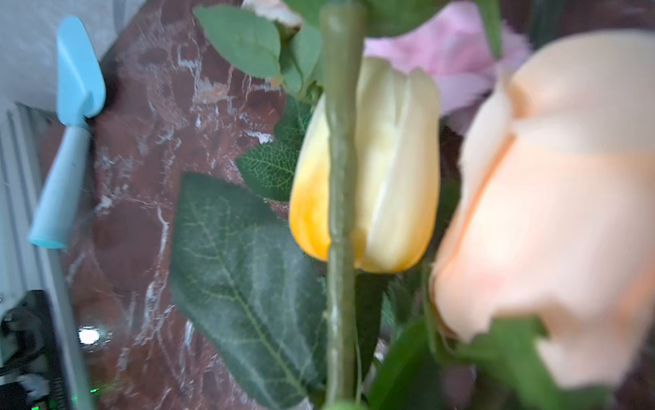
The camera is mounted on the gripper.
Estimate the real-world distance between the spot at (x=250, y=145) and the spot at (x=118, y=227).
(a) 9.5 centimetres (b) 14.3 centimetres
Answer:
b
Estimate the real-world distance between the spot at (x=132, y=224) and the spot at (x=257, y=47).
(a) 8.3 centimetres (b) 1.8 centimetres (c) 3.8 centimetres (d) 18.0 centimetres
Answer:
d
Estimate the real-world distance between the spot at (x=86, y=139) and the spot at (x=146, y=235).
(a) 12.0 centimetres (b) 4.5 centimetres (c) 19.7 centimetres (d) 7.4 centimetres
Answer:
a
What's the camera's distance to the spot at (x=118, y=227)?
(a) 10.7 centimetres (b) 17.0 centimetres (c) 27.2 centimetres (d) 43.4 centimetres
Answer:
c
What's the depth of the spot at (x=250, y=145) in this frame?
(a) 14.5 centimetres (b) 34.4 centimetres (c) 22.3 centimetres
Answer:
c
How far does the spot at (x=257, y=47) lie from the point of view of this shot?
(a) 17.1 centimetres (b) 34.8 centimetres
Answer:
a
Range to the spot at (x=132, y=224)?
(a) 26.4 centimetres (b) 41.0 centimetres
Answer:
a
